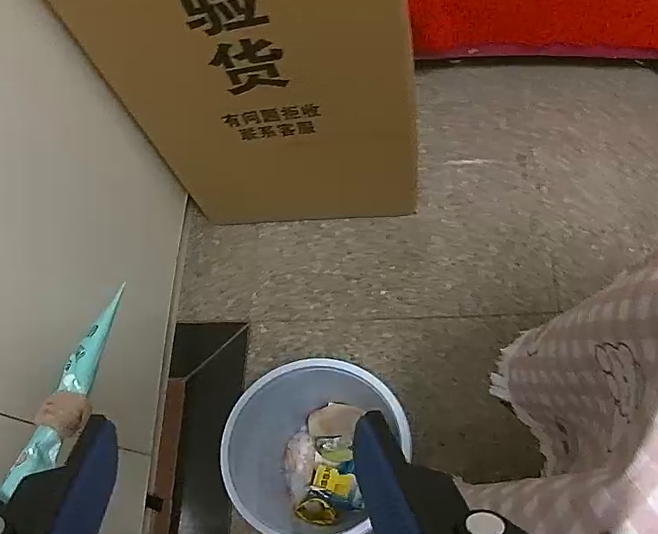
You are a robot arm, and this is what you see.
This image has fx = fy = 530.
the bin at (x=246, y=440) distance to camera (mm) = 708
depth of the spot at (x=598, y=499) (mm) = 200
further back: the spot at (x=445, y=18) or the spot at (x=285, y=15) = spot at (x=445, y=18)
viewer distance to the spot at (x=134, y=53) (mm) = 655
